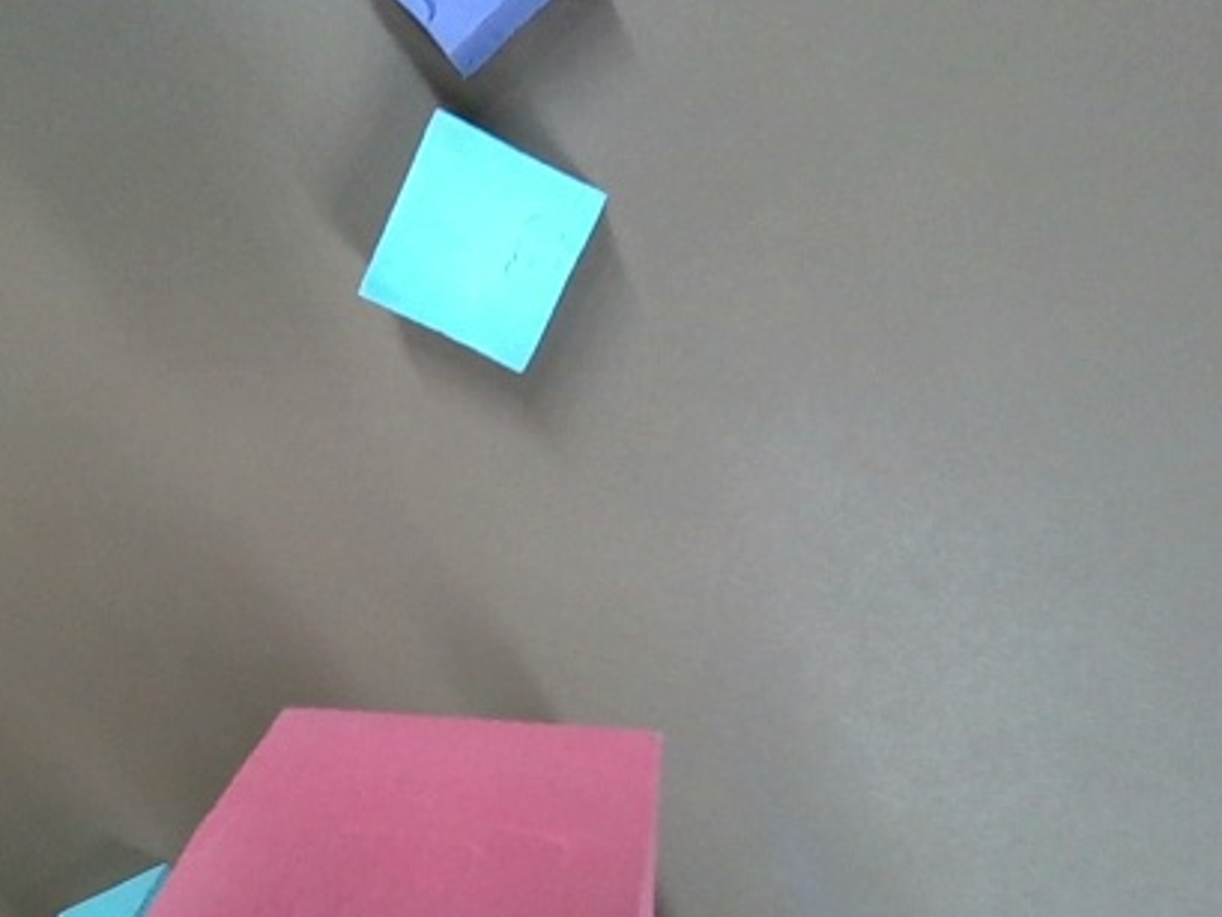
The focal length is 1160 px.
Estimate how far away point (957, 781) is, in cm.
47.1
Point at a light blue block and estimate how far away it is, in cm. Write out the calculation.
Location: (485, 237)
Edges: (437, 330), (523, 153)
Span in pixels = sqrt((523 - 437)**2 + (330 - 153)**2) = 197 px
True span ~ 6.0 cm
Depth = focal length * true span / span in pixels = 1160 * 6.0 / 197 = 35.3 cm
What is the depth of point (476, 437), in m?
0.44
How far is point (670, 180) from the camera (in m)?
0.41
